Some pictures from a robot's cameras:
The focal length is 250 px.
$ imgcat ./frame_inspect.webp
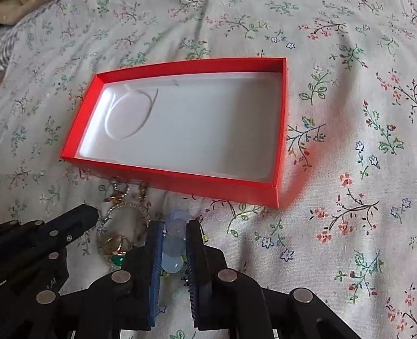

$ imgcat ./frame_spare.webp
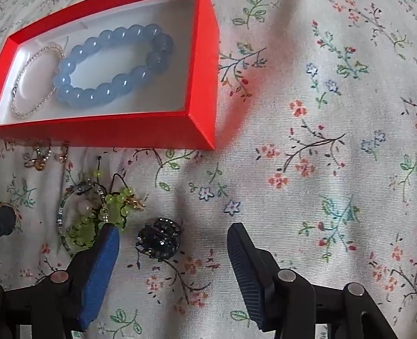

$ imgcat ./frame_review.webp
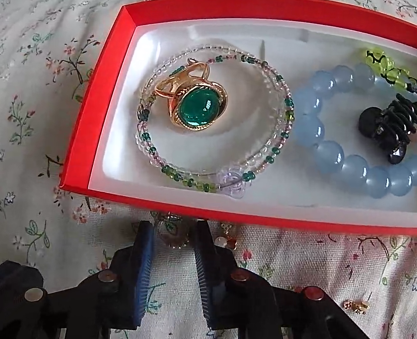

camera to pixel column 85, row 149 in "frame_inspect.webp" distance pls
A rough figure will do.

approximately 21 cm

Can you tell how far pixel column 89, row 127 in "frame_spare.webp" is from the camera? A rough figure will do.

approximately 12 cm

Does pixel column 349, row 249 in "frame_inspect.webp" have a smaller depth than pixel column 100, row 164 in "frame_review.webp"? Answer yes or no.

no

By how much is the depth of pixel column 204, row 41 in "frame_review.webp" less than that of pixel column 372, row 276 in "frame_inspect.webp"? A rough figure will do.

4 cm

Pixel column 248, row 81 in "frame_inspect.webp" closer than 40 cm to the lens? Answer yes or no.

yes

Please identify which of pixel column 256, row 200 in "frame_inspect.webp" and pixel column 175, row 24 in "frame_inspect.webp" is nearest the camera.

pixel column 256, row 200 in "frame_inspect.webp"

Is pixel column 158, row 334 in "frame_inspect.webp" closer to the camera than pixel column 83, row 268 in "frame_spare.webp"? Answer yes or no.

no

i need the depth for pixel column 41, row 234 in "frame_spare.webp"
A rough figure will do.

approximately 16 cm

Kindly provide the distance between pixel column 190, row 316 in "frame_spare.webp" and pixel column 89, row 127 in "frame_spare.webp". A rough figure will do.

approximately 12 cm

